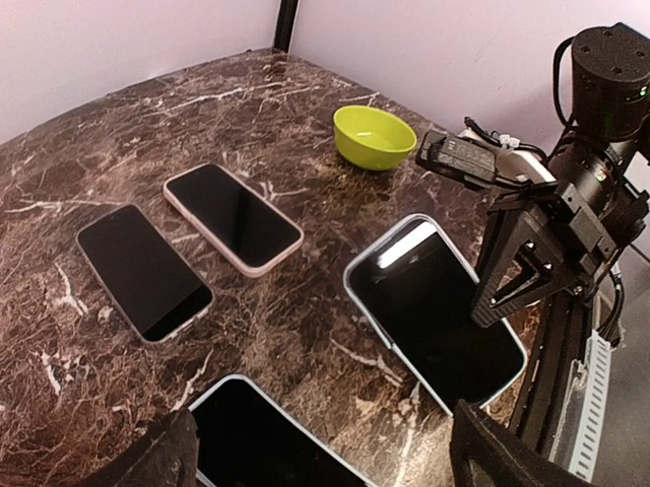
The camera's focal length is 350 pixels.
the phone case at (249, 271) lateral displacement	left 6.2 cm
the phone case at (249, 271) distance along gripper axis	20.1 cm
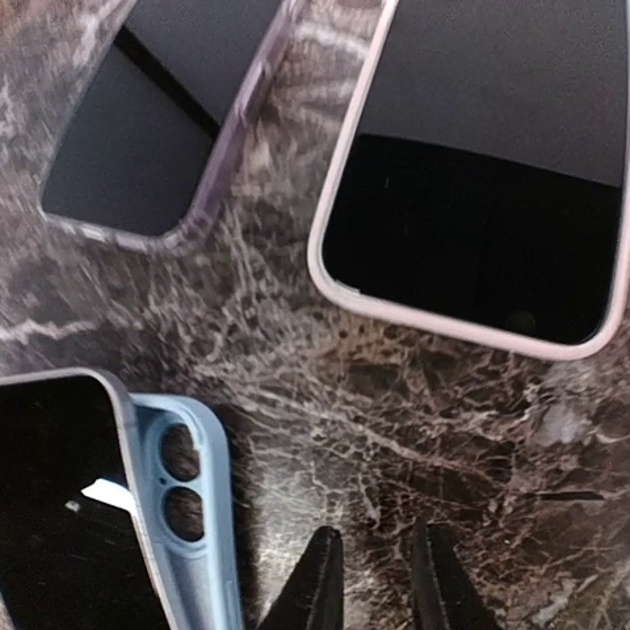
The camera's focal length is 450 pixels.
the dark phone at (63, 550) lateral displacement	left 8.8 cm
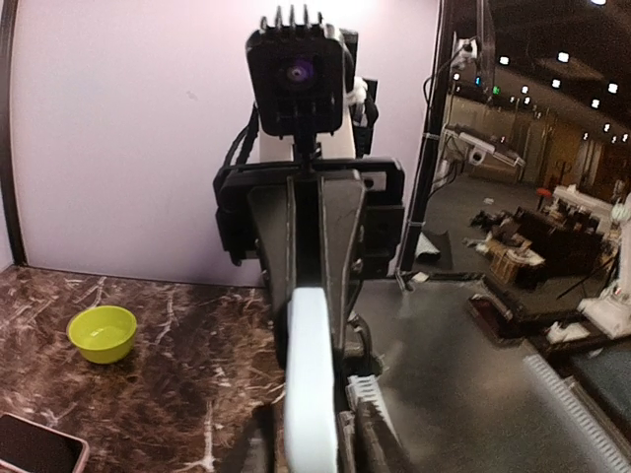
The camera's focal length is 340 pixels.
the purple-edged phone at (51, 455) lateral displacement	left 30.3 cm
